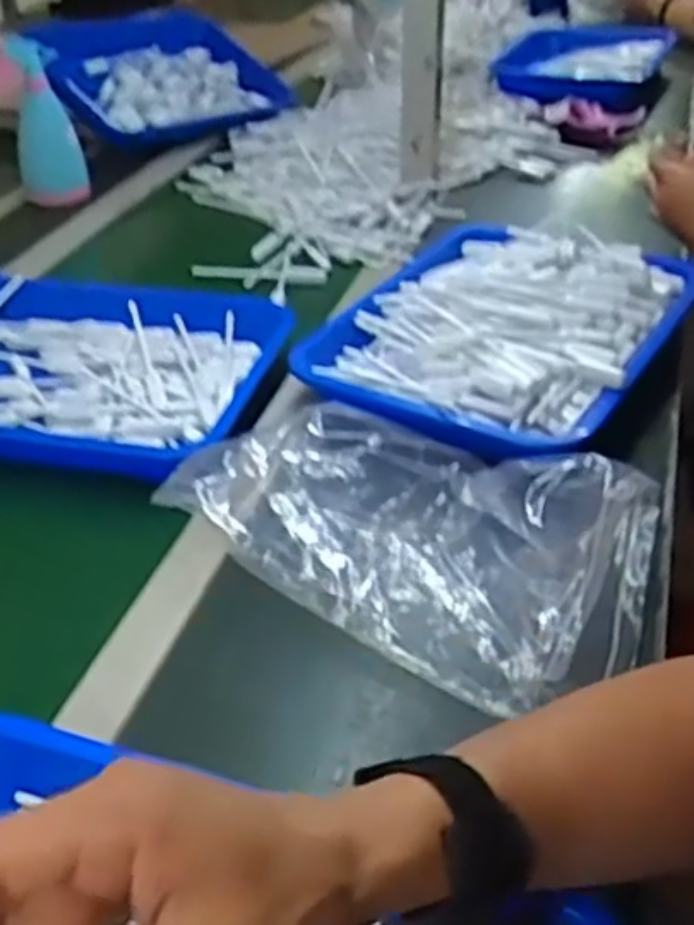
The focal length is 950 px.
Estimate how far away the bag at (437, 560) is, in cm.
64.7
